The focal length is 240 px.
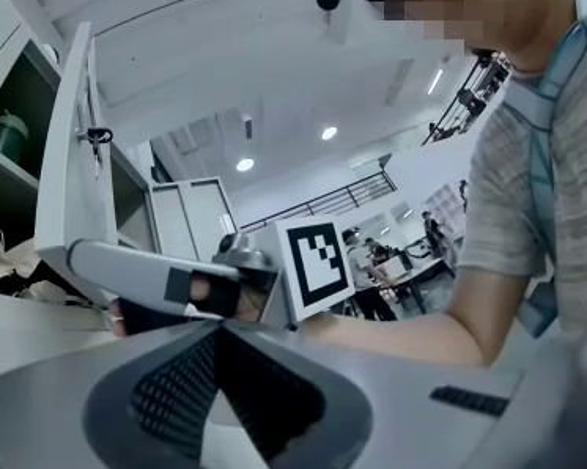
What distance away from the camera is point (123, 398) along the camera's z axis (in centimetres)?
4.4

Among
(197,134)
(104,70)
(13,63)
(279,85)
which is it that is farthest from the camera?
(197,134)

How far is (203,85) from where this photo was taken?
129.6cm

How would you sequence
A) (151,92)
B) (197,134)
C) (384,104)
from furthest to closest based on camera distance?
(384,104)
(197,134)
(151,92)

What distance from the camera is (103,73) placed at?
923 millimetres

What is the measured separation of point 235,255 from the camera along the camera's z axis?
161mm

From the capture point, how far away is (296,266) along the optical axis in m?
0.154

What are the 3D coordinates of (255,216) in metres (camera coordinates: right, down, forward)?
(-1.020, -0.494, 6.536)

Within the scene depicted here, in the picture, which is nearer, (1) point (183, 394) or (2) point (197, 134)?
(1) point (183, 394)

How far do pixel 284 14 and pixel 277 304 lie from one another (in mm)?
1828

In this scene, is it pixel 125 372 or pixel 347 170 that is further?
pixel 347 170

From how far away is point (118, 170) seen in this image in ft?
1.654

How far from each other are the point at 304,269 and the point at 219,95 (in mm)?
1595

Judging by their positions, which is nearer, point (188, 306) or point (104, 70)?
point (188, 306)

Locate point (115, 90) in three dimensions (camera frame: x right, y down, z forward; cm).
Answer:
(-109.1, -94.4, 106.8)

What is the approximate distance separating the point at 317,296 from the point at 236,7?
1.670 metres

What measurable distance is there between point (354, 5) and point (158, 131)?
1570mm

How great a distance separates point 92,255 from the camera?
102 millimetres

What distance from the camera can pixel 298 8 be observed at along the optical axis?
1232mm

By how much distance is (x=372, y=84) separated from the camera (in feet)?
17.517

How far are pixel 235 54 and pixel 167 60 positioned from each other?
461mm

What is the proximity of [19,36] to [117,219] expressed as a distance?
600 millimetres

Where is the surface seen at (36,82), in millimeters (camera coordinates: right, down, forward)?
(-428, -269, 203)
